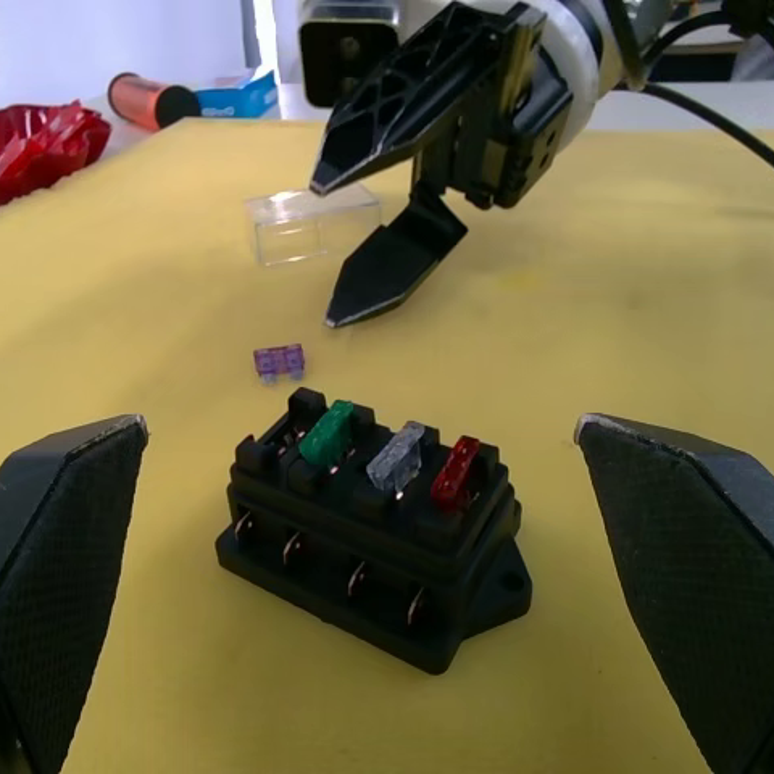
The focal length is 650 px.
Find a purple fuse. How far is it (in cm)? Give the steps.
Pixel: (278, 360)
Edges: (255, 367), (303, 361)
Size in the image = sqrt((303 - 255)^2 + (367 - 361)^2) = 48 px
Real size: about 1.8 cm
Distance = focal length * real size / size in the image = 650 * 1.8 / 48 = 24.4 cm
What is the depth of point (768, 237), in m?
0.286
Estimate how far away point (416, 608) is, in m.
0.137
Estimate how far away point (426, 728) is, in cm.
12.6
